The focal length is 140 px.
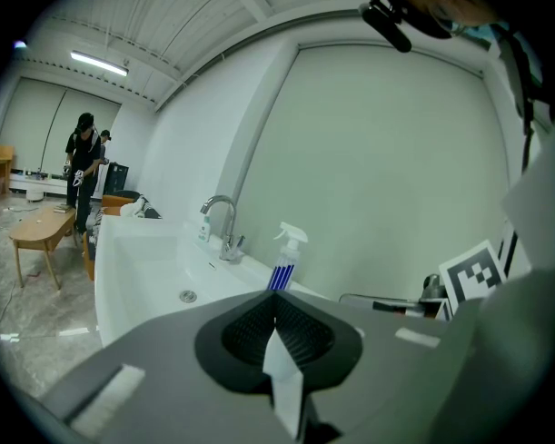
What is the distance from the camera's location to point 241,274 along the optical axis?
19.06 inches

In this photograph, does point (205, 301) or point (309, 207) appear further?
point (309, 207)

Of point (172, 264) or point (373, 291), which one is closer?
point (373, 291)

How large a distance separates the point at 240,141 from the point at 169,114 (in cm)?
238.4

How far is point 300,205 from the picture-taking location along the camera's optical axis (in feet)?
2.181

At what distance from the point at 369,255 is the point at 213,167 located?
0.928 meters

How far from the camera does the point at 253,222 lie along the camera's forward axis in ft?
2.554

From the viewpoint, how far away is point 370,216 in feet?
1.717

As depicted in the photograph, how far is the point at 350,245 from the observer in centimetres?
55.3

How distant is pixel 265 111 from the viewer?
77.4 centimetres

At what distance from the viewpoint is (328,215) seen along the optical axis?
0.603m

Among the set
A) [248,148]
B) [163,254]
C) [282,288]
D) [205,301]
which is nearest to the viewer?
[282,288]

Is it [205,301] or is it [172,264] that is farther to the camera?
[172,264]

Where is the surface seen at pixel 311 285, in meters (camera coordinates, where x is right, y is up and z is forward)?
(0.163, -0.307, 0.615)

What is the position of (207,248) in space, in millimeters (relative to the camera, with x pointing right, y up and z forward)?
(-322, -121, 584)

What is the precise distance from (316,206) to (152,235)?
0.793 meters

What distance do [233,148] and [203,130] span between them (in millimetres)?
481

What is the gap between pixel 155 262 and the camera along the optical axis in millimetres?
509

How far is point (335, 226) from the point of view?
1.924 ft

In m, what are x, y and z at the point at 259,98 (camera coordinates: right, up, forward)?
(-0.114, 0.788, 0.699)

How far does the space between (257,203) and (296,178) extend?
260 millimetres

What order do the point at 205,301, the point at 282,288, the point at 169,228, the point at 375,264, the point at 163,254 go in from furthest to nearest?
the point at 169,228
the point at 163,254
the point at 375,264
the point at 205,301
the point at 282,288

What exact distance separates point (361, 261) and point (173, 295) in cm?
77.8
